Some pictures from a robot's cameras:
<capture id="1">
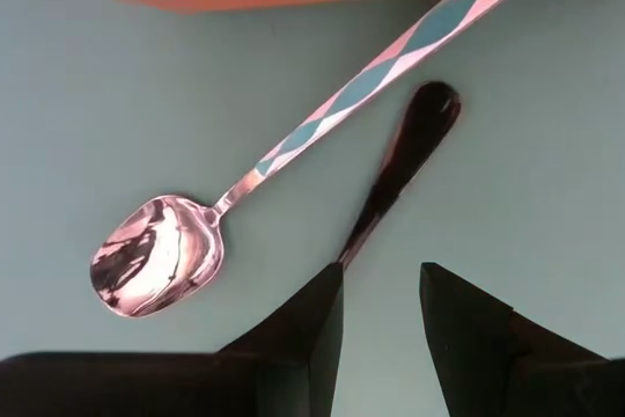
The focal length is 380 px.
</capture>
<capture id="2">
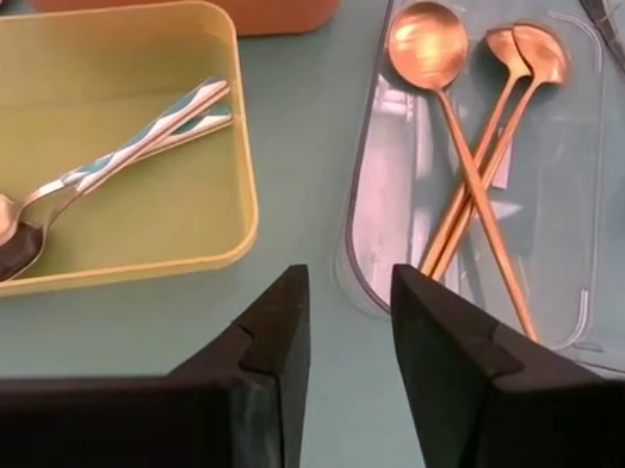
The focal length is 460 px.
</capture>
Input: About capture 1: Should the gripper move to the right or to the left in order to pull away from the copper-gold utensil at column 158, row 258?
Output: Right.
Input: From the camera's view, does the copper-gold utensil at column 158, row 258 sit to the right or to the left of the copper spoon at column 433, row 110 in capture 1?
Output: Left.
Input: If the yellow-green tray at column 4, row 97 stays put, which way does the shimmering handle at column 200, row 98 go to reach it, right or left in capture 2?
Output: Left.
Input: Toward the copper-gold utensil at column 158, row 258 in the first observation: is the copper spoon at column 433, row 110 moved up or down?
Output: Down.
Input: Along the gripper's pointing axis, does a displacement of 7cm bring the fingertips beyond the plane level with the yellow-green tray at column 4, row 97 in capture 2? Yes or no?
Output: No.
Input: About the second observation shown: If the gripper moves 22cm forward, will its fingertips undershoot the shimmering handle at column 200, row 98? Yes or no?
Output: No.
